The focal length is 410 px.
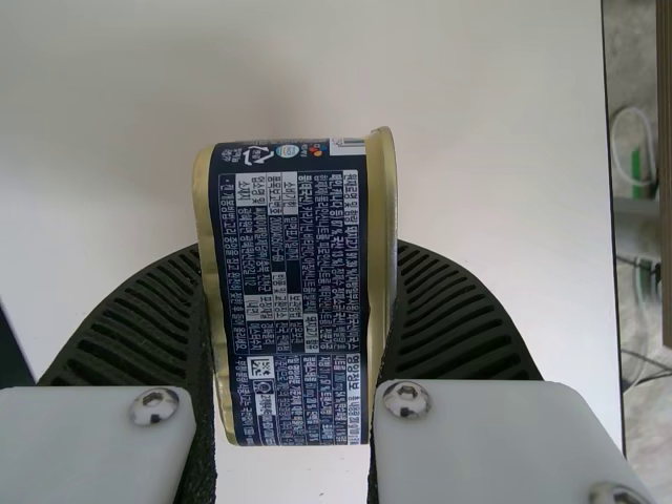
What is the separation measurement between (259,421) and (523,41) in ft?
0.655

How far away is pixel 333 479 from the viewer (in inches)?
8.94

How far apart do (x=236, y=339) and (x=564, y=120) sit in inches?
7.66

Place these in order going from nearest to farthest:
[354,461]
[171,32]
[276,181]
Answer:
[276,181] → [171,32] → [354,461]

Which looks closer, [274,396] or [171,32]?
[274,396]

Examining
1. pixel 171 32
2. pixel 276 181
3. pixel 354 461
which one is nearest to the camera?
pixel 276 181

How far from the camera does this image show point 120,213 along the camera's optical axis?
180mm

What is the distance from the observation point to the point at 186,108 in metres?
0.176

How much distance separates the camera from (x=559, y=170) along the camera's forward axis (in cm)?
21.1

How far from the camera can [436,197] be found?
203 millimetres

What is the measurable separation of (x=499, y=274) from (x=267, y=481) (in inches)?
6.56

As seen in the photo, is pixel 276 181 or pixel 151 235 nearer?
pixel 276 181

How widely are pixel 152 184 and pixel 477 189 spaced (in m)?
0.153

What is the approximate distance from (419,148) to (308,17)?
0.076 meters

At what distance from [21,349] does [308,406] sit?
0.511 ft

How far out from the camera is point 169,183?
18.1 centimetres

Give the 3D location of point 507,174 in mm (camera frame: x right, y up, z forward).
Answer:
(86, 39, 207)

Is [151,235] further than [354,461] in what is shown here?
No

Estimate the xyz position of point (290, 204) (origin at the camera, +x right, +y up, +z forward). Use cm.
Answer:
(-1.1, 1.1, 9.4)

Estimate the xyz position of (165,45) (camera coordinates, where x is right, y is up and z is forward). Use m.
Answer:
(-0.071, 0.086, 0.170)

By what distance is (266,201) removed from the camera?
0.094 meters

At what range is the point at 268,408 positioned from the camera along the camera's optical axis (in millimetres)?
107

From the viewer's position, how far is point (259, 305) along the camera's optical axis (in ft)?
0.326
